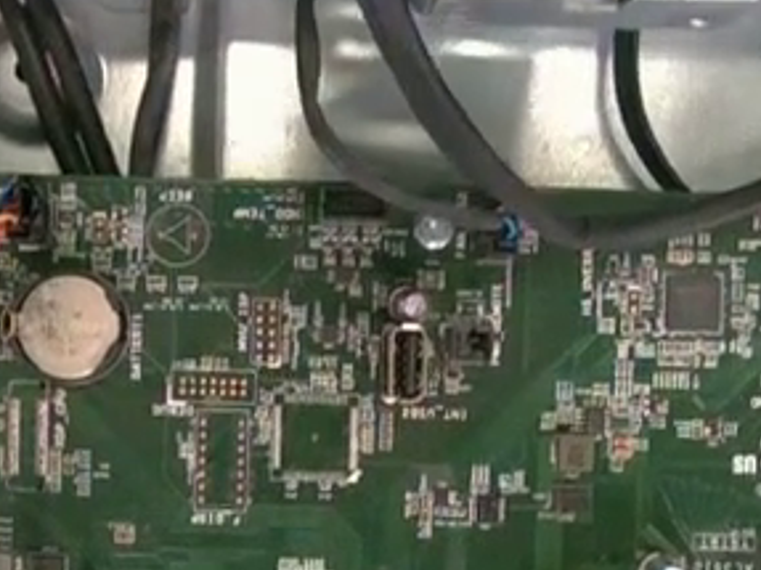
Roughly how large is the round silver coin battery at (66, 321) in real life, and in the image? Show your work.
Physical size: about 2.2 cm
Edge pixels: (31, 286), (110, 365)
Size in pixels = sqrt((110 - 31)^2 + (365 - 286)^2) = 112 px
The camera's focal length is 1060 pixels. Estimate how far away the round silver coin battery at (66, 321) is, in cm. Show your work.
Depth = focal length * physical size / size in pixels = 1060 * 2.2 / 112 = 20.8 cm
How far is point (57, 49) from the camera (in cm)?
21.7
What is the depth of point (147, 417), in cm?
20.9
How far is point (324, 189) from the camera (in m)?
0.21
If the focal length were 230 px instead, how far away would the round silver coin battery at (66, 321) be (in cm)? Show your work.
Depth = focal length * physical size / size in pixels = 230 * 2.2 / 112 = 4.5 cm
